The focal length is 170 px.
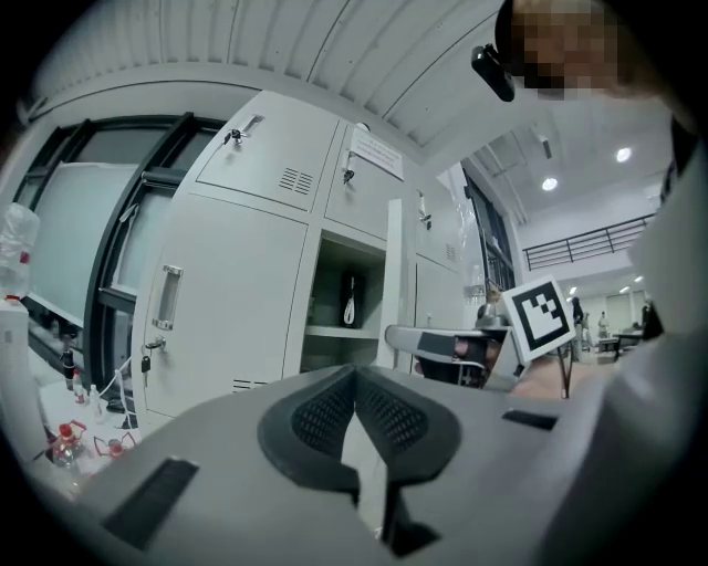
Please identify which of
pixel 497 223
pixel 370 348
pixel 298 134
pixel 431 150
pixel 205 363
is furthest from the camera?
pixel 497 223

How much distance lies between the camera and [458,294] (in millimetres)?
572

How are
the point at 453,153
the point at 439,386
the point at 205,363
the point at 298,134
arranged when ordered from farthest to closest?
the point at 453,153 > the point at 298,134 > the point at 205,363 > the point at 439,386

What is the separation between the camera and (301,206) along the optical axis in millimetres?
337

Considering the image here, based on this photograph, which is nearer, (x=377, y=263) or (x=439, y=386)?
(x=439, y=386)

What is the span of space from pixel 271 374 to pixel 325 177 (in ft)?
1.49

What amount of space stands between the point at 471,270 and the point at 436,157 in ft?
3.94

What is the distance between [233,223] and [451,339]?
1.253 ft

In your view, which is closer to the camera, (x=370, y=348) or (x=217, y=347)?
(x=217, y=347)

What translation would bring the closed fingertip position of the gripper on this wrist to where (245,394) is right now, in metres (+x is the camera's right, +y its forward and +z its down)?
(-0.059, -0.048, -0.001)

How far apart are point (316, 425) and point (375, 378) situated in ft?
0.14

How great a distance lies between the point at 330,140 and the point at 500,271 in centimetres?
422.6

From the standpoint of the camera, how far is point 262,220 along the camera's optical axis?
0.29m

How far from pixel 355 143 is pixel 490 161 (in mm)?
4995

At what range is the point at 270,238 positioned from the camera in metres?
0.30

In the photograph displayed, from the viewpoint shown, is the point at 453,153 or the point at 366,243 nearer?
the point at 366,243

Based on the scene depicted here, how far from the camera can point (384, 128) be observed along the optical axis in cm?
116.6

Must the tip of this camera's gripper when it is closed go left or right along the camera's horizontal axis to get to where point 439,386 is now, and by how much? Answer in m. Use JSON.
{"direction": "right", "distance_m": 0.037}

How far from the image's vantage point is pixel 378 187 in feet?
1.51

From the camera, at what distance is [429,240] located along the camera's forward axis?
53.3cm

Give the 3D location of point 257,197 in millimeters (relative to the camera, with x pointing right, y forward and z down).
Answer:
(-196, 294, -175)

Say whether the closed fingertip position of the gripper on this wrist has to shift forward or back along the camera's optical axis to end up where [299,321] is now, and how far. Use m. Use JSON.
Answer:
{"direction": "forward", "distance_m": 0.191}

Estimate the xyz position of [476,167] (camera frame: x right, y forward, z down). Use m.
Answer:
(2.941, 2.973, -2.755)

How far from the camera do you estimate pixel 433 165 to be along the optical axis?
133.0 centimetres

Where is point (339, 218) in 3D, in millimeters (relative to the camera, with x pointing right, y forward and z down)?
(-33, 377, -152)

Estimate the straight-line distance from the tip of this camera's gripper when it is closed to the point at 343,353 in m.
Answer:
0.64

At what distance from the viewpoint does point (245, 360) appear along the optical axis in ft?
0.80
